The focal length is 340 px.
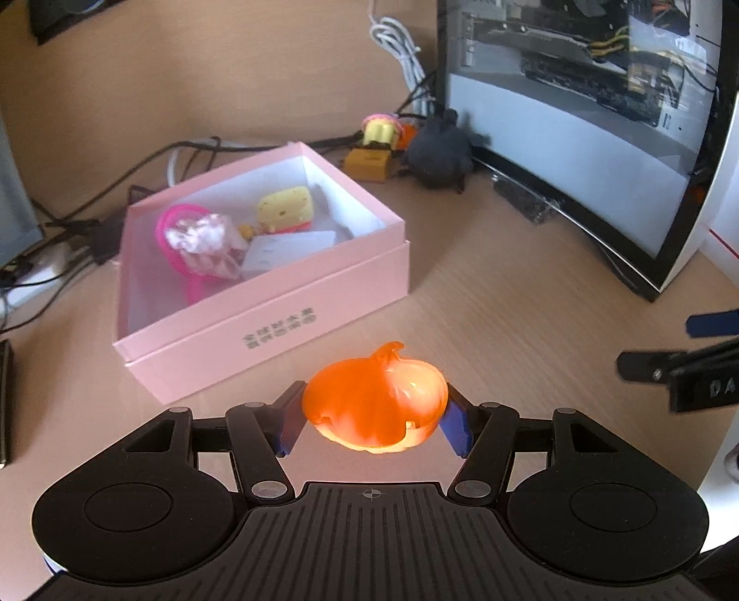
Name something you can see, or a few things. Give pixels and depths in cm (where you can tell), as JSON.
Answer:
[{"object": "open pink box", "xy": [287, 296], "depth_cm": 20.0}, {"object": "small yellow-pink toy", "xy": [381, 127], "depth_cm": 39.5}, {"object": "yellow toy", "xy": [284, 211], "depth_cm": 31.1}, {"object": "glossy orange pumpkin-shaped toy", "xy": [370, 398], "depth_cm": 12.5}, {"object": "yellow block", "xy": [370, 164], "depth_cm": 37.9}, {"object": "glass-sided white computer case", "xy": [601, 116]}]

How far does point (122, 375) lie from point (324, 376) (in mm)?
202

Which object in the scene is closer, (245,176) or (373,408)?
(373,408)

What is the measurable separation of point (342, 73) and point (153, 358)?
16.54 inches

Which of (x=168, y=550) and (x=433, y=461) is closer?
(x=168, y=550)

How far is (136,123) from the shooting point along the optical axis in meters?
0.31

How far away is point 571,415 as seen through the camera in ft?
0.28

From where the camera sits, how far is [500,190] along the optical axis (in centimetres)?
36.0

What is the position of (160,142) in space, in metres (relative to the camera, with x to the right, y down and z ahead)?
(-0.270, -0.207, 0.343)

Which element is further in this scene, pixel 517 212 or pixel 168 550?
pixel 517 212

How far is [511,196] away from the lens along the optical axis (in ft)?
1.14

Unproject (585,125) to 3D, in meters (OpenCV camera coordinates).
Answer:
(0.199, -0.165, 0.242)

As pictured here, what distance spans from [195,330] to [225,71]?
345 mm

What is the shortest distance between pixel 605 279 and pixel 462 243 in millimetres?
145

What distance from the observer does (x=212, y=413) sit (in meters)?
0.20

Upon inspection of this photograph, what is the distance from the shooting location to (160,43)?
0.848ft

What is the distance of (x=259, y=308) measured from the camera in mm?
194

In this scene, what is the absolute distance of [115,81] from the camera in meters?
0.26
